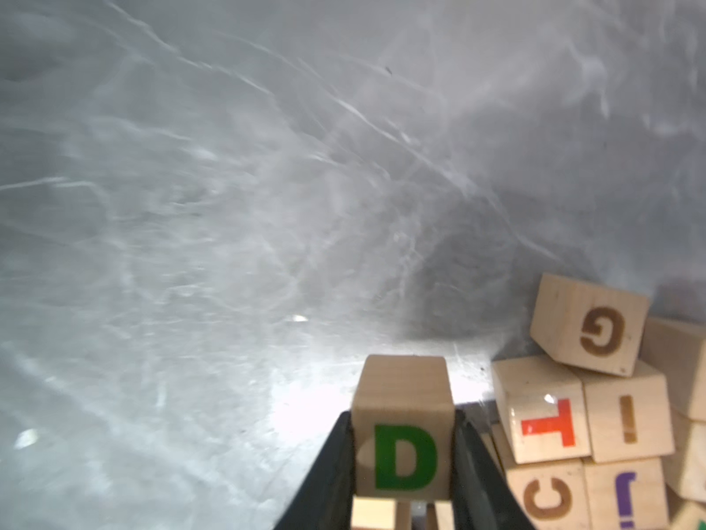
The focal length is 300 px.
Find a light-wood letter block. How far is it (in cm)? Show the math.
Location: (403, 407)
Edge pixels: (352, 426), (452, 429)
Apparent size = √((452 - 352)² + (429 - 426)²) = 100 px
Physical size ≈ 2.8 cm
Depth = focal length · physical size / apparent size = 300 · 2.8 / 100 = 8.4 cm
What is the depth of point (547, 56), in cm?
13.7
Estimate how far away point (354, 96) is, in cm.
14.6
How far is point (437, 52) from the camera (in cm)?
14.1
